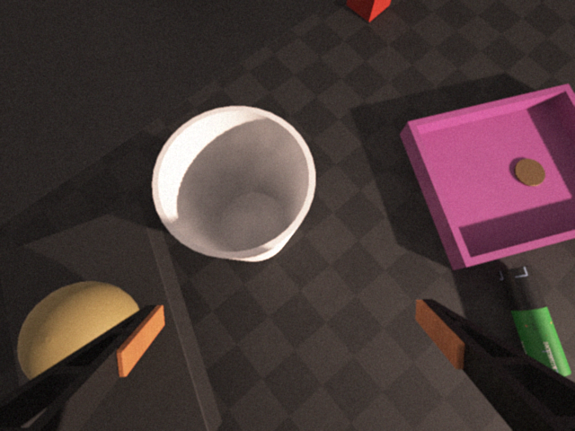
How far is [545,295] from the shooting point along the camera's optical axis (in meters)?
0.242

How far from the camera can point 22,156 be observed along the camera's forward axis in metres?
1.225

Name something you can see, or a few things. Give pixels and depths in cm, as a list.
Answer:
- tray [489, 179]: 26.3 cm
- battery [533, 318]: 21.9 cm
- box [149, 278]: 21.4 cm
- cup [234, 183]: 24.0 cm
- coin [529, 172]: 26.2 cm
- ball [69, 322]: 15.4 cm

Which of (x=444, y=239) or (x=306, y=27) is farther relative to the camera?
(x=306, y=27)

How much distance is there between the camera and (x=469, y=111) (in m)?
0.261

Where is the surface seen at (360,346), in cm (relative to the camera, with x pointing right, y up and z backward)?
(5.1, -9.2, -23.3)

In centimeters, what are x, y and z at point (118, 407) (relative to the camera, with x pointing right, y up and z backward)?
(-9.9, -11.2, -19.4)

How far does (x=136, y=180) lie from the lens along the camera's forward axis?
0.876ft

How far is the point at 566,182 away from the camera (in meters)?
0.262

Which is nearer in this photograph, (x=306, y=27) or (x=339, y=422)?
(x=339, y=422)

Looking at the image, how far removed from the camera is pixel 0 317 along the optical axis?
239 millimetres

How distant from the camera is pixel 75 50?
4.441ft

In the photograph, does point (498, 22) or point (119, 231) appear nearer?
point (119, 231)

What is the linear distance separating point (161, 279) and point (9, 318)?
3.78 inches

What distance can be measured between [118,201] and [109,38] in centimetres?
145.4

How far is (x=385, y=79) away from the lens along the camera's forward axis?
292 mm

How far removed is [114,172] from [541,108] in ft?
1.182

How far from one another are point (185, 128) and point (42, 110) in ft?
4.812
